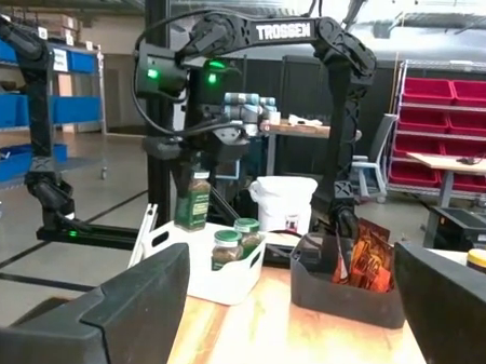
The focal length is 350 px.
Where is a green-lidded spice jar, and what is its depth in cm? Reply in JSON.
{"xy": [228, 238], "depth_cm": 56.2}
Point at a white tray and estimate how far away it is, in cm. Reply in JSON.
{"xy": [224, 286], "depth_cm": 56.1}
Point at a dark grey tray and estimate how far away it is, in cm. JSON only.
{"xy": [346, 301], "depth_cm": 53.6}
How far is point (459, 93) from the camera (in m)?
3.777
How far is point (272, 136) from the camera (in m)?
2.839
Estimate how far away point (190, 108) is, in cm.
52.7
